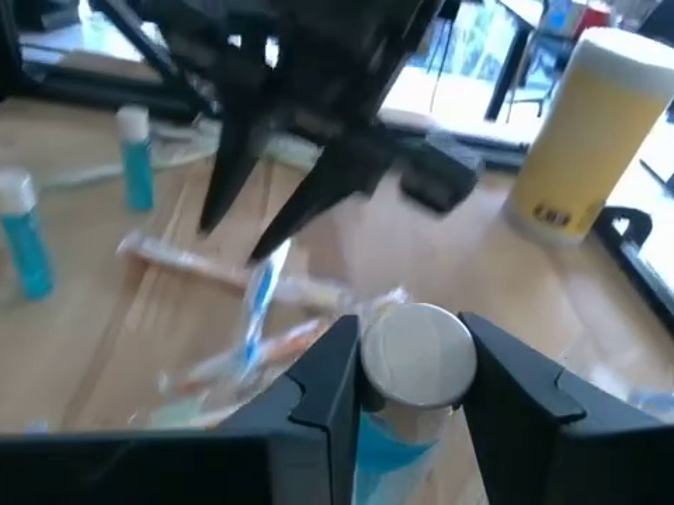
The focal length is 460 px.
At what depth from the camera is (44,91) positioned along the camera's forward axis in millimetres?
560

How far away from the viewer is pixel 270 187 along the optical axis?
506 mm

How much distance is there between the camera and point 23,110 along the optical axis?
0.540m

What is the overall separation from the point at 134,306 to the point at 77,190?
16.6 centimetres

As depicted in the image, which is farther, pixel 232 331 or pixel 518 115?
pixel 518 115

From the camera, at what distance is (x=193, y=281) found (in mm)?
383

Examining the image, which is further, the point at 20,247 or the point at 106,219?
the point at 106,219

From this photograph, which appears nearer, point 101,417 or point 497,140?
point 101,417

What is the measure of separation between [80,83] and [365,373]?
63.1cm

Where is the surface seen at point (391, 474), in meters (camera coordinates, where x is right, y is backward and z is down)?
(0.012, -0.101, 0.050)

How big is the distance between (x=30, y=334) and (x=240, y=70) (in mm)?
240

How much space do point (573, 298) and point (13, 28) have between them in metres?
0.672

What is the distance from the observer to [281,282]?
0.393 metres

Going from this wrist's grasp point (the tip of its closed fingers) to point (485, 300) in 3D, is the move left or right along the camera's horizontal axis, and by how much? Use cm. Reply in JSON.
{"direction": "right", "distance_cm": 12.3}

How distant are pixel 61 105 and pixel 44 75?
42 mm

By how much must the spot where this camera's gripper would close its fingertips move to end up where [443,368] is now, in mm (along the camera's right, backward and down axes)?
(1, 25, 3)

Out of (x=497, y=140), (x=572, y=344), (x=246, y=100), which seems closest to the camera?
(x=246, y=100)

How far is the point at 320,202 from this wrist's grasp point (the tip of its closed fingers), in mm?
137

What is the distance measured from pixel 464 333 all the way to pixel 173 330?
295mm

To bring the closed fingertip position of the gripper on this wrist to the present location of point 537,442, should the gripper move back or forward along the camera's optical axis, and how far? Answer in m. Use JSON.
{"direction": "back", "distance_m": 0.047}

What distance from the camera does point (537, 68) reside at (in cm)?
283.7

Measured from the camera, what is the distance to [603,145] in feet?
1.417

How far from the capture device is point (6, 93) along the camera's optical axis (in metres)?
0.553

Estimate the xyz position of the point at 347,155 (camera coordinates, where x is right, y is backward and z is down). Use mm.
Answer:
(6, -219, -47)

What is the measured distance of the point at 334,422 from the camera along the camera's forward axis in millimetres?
63

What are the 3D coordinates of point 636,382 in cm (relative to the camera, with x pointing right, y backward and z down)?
(26.1, -37.3, 11.3)

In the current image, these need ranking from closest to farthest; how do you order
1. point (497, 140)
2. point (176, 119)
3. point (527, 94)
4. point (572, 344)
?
point (572, 344) → point (176, 119) → point (497, 140) → point (527, 94)
